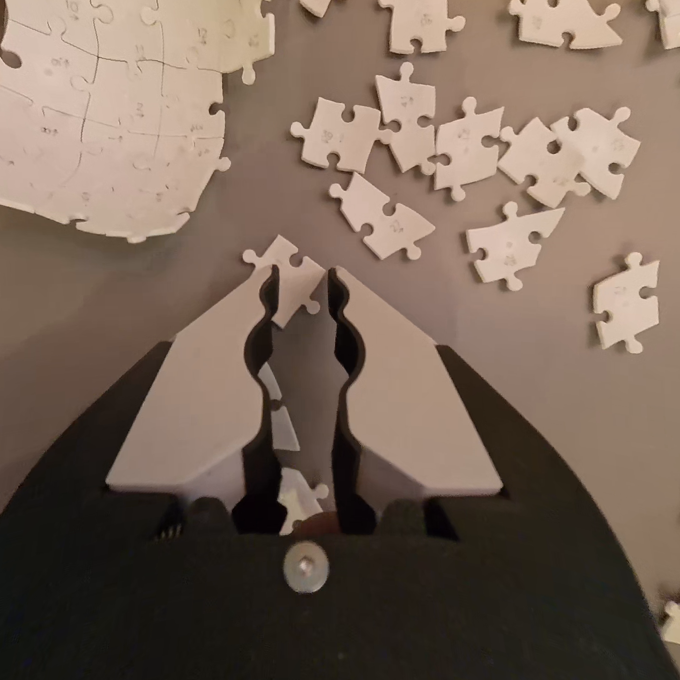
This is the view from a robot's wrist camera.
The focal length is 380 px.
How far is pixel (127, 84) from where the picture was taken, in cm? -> Estimated at 13.6 cm.
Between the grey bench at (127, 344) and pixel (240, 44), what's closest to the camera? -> Pixel (240, 44), by the look of it.
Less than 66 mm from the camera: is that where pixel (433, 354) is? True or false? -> False.
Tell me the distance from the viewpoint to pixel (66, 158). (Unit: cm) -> It's roughly 12.8 cm from the lens.
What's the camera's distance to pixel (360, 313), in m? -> Its depth is about 0.107 m.
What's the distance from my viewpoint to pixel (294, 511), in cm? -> 16.6 cm from the camera.
